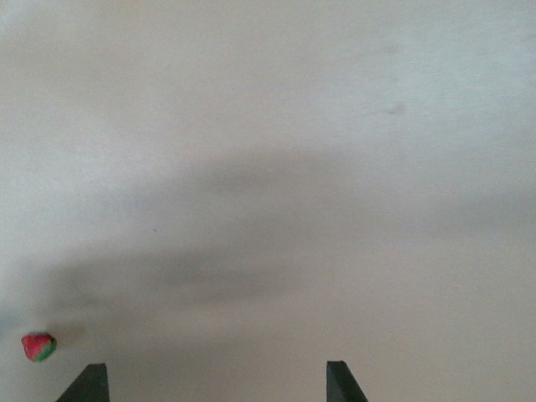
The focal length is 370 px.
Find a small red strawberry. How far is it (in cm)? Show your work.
Pixel: (40, 344)
Edge pixels: (23, 347), (55, 347)
Apparent span = 55 − 23 = 32 px
Real span ≈ 3.6 cm
Distance from the camera = focal length × real span / apparent span = 370 × 3.6 / 32 = 41.6 cm
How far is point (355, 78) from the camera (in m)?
0.306
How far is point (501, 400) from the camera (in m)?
0.348
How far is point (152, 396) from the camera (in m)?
0.436
